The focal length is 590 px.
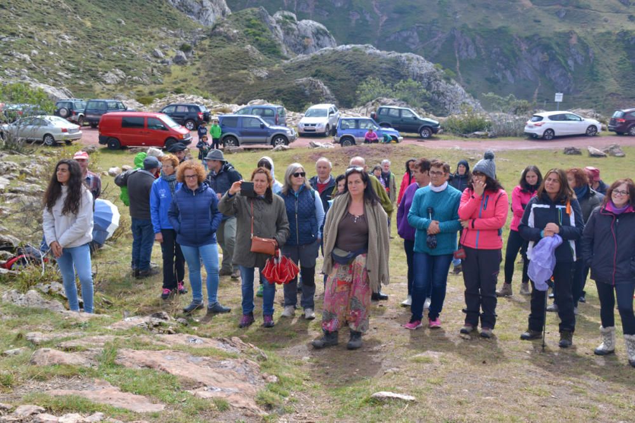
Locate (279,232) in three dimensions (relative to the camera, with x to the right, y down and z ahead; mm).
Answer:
(-419, 228, 6402)

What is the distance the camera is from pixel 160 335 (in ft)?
17.9

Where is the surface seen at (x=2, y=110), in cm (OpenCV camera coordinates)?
(-959, -309, 1786)

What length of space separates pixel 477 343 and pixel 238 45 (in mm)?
59067

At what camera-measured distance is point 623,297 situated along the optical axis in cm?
555

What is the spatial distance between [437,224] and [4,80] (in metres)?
41.3

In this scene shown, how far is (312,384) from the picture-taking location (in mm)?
5094

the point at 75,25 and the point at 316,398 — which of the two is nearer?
the point at 316,398

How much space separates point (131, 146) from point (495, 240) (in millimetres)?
20850

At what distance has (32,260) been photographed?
7.55 metres

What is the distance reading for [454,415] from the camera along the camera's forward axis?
4.16 m

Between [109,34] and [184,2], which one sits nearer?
[109,34]

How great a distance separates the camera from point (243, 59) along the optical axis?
57.3 meters

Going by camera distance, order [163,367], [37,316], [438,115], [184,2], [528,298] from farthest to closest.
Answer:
[184,2] > [438,115] > [528,298] > [37,316] > [163,367]

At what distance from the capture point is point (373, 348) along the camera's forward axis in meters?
5.91

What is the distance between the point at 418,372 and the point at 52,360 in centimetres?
288

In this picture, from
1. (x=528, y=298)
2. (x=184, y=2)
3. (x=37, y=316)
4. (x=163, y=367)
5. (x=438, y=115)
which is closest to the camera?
(x=163, y=367)

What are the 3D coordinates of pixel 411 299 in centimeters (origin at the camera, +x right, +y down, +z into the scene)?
(108, 101, 674)

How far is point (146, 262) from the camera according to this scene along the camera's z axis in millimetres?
8789

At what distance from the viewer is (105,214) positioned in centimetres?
905

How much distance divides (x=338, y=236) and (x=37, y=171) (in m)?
11.1

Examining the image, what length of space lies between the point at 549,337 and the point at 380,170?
4.61 metres

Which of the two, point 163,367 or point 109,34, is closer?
point 163,367
